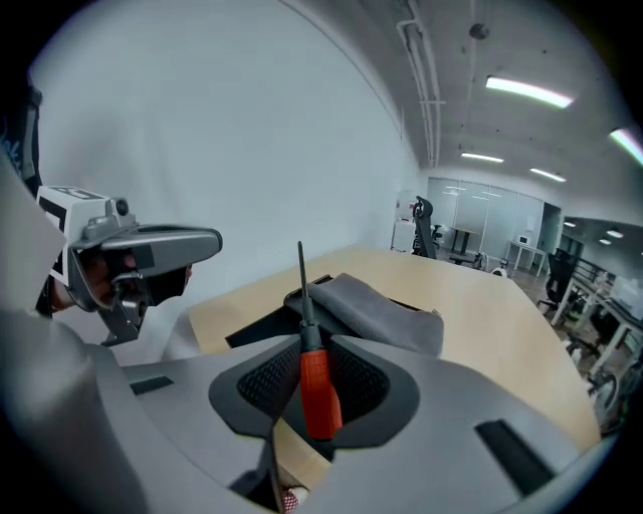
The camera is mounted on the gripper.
Question: Please tell me whether point x=345, y=130 or point x=193, y=156 is farther from the camera.
Answer: Point x=345, y=130 is further away.

Question: How far would I have to move to get from point x=201, y=337 to point x=296, y=133 in a straight line?
Answer: Estimated: 758 millimeters.

Question: From this vantage point, how far off is point x=201, y=337?
Answer: About 251 millimeters from the camera.

Question: Depth check: which is nearer the camera, point x=417, y=222 or point x=434, y=170?
Answer: The closer one is point x=417, y=222.

